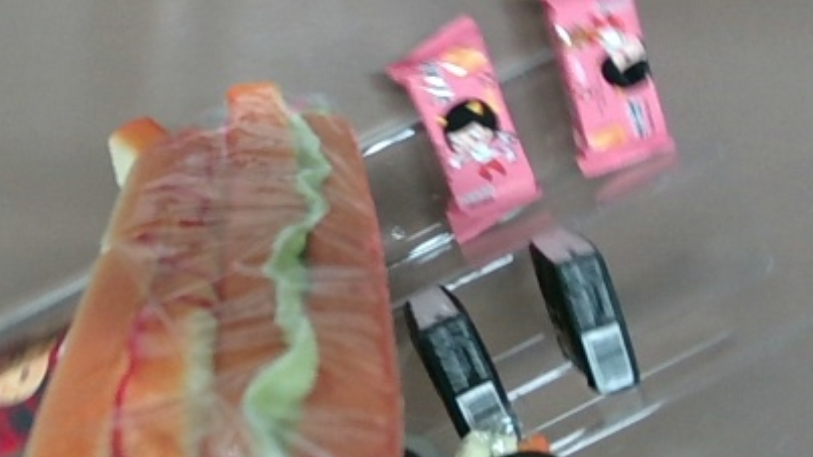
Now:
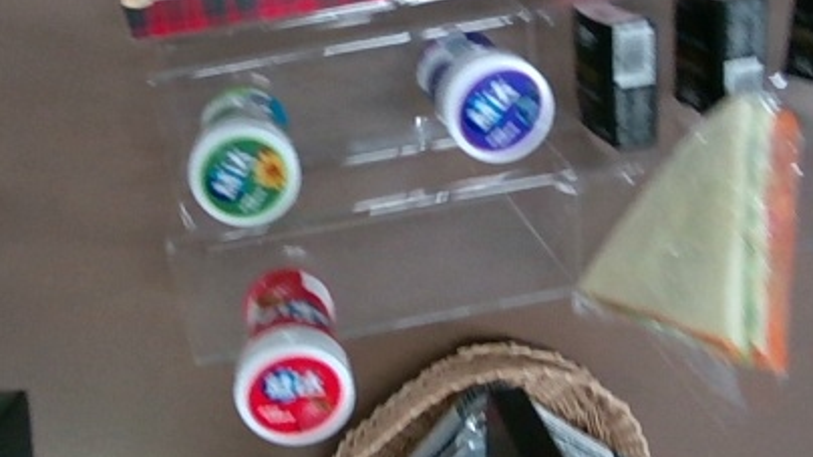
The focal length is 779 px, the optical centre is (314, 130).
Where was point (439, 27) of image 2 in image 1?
hidden
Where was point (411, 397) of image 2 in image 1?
out of view
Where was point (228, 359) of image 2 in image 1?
out of view
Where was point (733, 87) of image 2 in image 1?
[471, 419]
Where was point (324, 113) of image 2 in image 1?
out of view
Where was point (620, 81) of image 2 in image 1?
hidden
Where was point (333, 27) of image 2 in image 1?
hidden
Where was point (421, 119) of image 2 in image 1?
out of view
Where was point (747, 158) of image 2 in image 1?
out of view
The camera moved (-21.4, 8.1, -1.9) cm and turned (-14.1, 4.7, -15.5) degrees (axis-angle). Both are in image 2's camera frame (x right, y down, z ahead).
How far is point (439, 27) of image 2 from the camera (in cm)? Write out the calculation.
Match in image 1: hidden, so can't triangulate
Depth by eye: about 53.6 cm
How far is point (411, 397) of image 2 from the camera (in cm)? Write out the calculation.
Match in image 1: out of view, so can't triangulate
Depth by eye: about 59.1 cm
